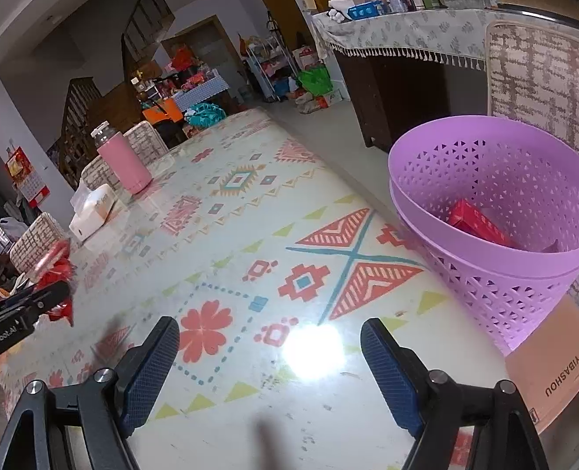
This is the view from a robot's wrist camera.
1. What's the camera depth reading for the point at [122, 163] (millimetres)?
Looks like 495 mm.
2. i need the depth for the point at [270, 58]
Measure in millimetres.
That's 3318 mm.
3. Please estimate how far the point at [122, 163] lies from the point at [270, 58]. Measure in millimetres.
Just about 3714 mm.
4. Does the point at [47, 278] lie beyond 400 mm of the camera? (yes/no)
no
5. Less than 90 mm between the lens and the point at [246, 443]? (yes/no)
no
